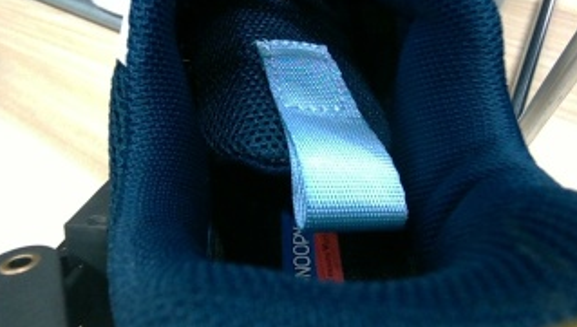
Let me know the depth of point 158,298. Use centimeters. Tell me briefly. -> 4.4 centimeters.
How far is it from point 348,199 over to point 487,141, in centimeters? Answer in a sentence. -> I get 2.3 centimeters.
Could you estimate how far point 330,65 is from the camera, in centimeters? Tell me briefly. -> Around 7.9 centimeters.
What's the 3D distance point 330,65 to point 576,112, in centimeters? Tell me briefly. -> Straight line: 22.9 centimeters.
